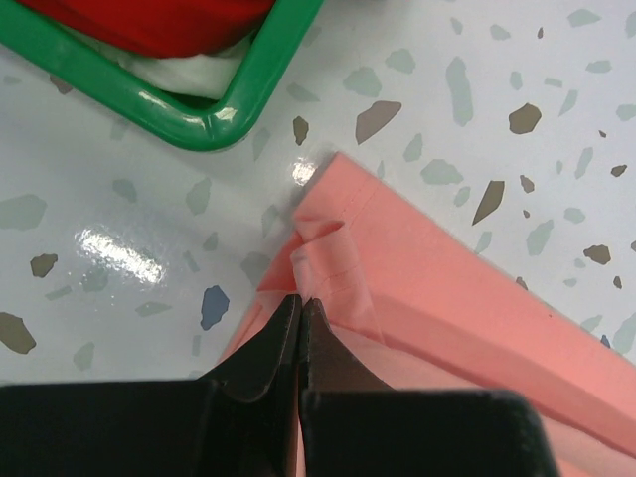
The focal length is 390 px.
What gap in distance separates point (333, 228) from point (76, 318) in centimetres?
12.2

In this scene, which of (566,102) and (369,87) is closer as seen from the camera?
(369,87)

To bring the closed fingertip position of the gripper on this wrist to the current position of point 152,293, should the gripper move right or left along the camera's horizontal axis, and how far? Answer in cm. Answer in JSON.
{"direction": "left", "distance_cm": 7.0}

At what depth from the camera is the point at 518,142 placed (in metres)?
0.20

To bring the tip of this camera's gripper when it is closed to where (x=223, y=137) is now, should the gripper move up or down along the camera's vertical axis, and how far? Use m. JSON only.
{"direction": "up", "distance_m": 0.055}

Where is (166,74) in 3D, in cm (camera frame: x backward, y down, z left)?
(-13.2, -5.8, 5.4)

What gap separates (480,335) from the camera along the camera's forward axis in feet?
0.69

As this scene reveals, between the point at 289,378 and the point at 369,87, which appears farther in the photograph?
the point at 369,87

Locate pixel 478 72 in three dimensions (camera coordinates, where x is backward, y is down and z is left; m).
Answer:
(-0.188, -0.083, -0.075)

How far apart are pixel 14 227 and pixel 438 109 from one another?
19.6cm

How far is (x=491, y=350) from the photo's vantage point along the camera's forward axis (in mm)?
214

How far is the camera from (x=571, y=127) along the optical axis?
0.20 meters

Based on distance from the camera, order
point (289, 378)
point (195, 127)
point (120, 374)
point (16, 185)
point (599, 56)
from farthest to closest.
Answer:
point (599, 56) > point (120, 374) > point (16, 185) > point (195, 127) > point (289, 378)

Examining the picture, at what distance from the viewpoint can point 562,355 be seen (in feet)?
0.73

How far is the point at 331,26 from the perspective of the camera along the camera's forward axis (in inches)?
6.76

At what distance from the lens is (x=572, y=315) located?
0.22 metres

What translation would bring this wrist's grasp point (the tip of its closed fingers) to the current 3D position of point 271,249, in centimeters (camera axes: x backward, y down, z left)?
(-3.5, -2.1, 1.7)

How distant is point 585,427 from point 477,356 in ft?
0.30

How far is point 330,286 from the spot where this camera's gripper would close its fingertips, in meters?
0.03

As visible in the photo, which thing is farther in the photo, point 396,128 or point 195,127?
point 396,128

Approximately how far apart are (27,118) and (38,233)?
0.154 feet

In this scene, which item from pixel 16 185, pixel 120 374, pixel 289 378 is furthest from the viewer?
pixel 120 374

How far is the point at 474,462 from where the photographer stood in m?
0.03

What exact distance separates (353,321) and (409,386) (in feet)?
0.15

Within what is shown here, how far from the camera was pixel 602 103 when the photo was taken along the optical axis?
204 mm

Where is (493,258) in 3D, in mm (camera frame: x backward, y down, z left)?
(-206, 9, -90)
